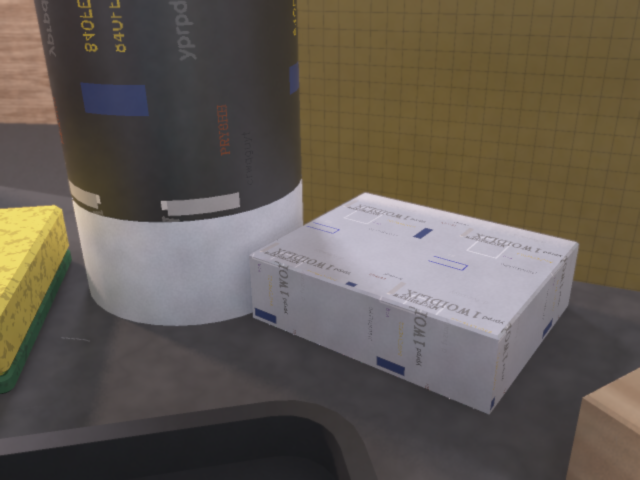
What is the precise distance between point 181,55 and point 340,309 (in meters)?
0.091

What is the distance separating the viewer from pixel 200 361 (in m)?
0.201

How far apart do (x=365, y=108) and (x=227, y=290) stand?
1.416 feet

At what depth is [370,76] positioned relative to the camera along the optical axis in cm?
60.2

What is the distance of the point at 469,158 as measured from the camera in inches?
23.44

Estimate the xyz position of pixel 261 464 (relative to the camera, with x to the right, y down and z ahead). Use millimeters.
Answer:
(-15, 57, 156)

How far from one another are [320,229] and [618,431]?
12.6 cm

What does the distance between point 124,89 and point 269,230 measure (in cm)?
6.8

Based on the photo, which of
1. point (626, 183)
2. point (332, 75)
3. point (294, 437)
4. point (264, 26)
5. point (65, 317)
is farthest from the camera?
point (332, 75)

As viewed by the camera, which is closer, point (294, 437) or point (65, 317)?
point (294, 437)

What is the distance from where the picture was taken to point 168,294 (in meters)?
0.216

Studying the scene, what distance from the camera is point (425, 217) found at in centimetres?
24.0

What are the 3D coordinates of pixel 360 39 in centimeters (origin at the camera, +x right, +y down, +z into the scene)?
(3.9, -19.1, 59.2)

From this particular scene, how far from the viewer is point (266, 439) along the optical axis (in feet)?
0.511

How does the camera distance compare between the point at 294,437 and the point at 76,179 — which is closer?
the point at 294,437

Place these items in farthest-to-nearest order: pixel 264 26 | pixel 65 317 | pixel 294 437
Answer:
pixel 65 317 > pixel 264 26 > pixel 294 437

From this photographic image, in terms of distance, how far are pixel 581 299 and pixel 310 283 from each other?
107mm

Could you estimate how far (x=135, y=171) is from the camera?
0.648ft

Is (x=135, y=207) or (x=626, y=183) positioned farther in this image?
(x=626, y=183)

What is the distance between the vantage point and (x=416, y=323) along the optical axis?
179mm

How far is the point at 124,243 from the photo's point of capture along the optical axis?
0.690 ft

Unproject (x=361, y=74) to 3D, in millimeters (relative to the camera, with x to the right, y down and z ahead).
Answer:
(41, -162, 605)

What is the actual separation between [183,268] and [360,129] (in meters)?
0.442
